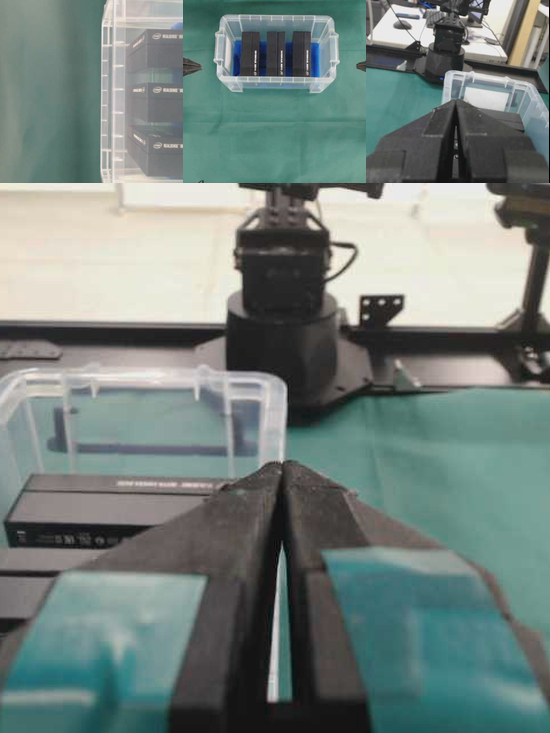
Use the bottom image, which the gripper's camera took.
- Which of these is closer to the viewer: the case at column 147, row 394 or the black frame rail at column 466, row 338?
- the case
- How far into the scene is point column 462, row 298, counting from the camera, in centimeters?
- Approximately 275.2 centimeters.
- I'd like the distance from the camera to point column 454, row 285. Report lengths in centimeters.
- Close to 285.5 centimeters.
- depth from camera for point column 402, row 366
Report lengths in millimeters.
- Somewhere near 650 millimeters.
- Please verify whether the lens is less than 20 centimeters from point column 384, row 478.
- no
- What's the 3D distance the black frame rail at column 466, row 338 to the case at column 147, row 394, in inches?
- Roughly 14.5 inches.
